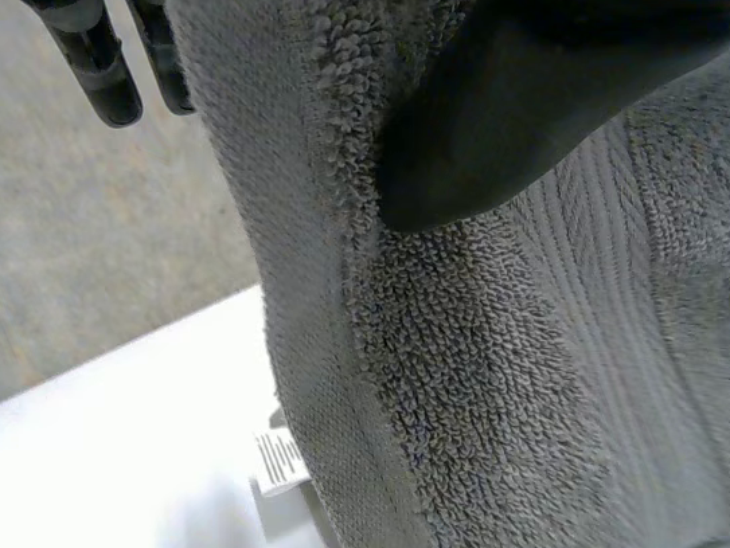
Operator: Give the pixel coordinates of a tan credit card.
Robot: no tan credit card visible
Operator: Tell me the distance from the camera to the white label at (x=277, y=462). Round it. Say it as you would aloud.
Robot: twenty-nine centimetres
Operator: Estimate depth: pixel (x=207, y=492). Round it. Say it as you would aloud.
Robot: twenty-nine centimetres
